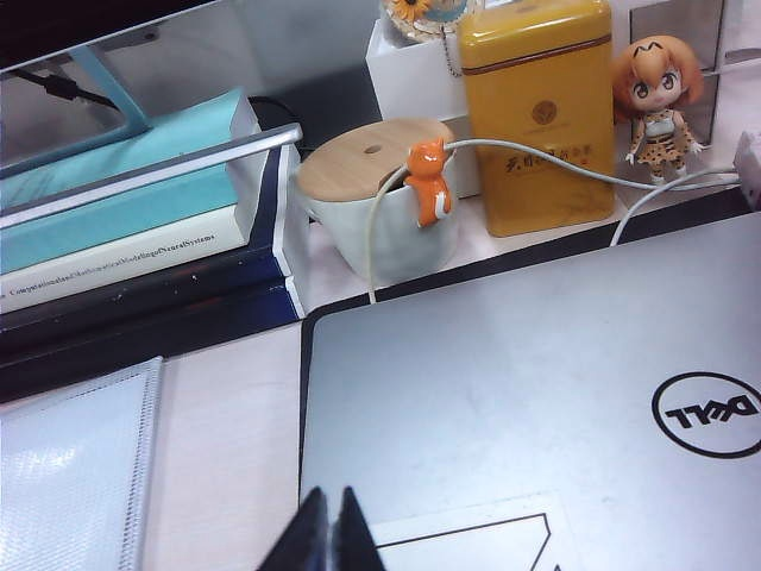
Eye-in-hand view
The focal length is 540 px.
Q1. In the camera view, which side of the closed laptop seen at (535,394), left or right, faces away from the gripper?
A1. right

Q2. If the photo were flipped horizontally, which side would the yellow tin seen at (535,119) be on, left or right?
A2. left

Q3. When the wrist drifts left in the image from above the closed laptop seen at (535,394), is it going away from or toward the figurine seen at (660,100)?
A3. away from

Q4. Suppose a gust pushed the figurine seen at (660,100) leftward in the camera's view. Would that bring it nearer to the lidded mug seen at (385,205) side to side?
A4. yes

Q5. Where, right or left, would the yellow tin seen at (535,119) be in a top-bottom flipped copy of the picture?
A5. right

